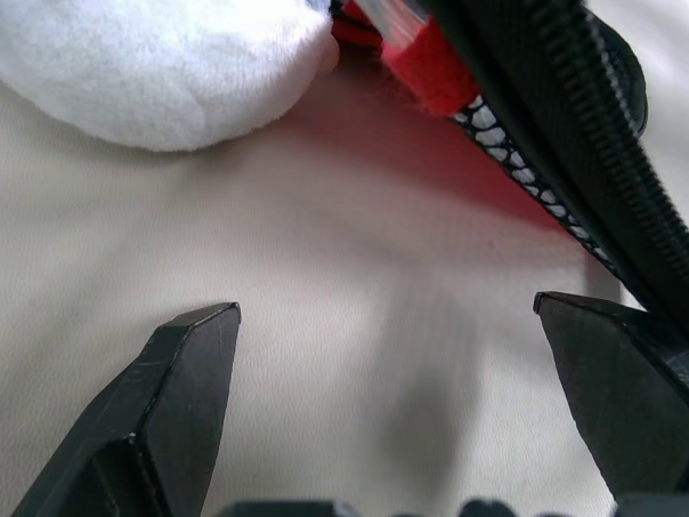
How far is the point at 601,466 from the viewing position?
7.8 cm

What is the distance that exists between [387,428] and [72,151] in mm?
106

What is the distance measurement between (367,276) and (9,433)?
8.5cm

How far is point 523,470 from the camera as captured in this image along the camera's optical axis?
10.5 cm

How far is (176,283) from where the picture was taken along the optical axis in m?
0.108

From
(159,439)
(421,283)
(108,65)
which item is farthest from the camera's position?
(421,283)

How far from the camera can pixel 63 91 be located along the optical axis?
3.64 inches

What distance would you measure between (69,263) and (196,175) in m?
0.038

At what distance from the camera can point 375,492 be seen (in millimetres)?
95

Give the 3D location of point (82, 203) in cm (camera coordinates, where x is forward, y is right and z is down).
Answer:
(11.1, -6.5, -1.4)

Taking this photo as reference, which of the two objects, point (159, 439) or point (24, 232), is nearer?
point (159, 439)

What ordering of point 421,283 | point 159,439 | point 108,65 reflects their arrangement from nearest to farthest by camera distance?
1. point 159,439
2. point 108,65
3. point 421,283

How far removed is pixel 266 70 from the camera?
0.337ft

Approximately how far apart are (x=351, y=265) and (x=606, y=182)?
0.073 meters

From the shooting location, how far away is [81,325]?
0.099 m

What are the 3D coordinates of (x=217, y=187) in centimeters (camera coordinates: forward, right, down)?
(12.2, -3.5, -1.9)

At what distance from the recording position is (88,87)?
0.091 metres

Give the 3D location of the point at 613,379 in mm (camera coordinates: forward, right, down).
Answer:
(74, 45, 20)

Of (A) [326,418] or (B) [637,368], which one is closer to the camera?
(B) [637,368]

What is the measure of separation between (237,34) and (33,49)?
3.9 centimetres

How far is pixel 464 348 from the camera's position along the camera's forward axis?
0.118 meters

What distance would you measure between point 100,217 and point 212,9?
56 mm
